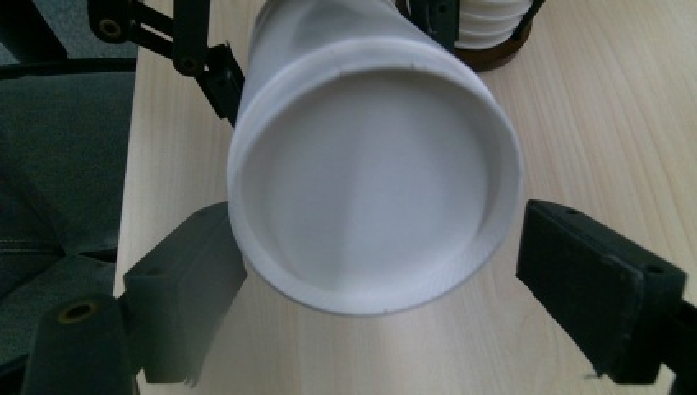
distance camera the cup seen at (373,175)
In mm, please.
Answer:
63 mm
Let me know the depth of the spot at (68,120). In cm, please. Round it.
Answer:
32 cm
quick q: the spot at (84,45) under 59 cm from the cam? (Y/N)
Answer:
N
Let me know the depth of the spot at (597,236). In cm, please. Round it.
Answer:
9 cm
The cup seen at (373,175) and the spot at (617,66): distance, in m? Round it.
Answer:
0.32 m
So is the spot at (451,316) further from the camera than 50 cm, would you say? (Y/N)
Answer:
N
